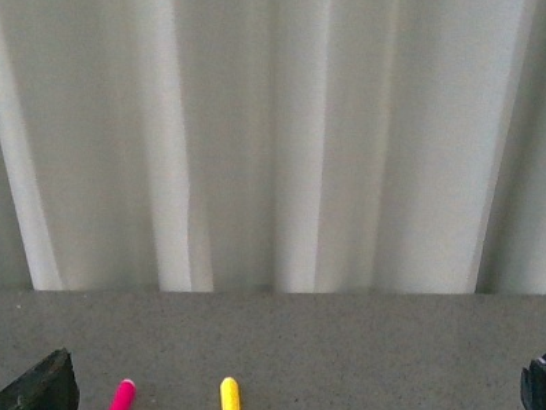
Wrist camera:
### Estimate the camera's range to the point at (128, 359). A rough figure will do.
The depth is 53 centimeters.

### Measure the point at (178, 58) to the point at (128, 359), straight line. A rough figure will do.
Approximately 29 centimeters.

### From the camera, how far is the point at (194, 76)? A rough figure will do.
I'd say 54 centimeters.

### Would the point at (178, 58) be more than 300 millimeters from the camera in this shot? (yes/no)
yes

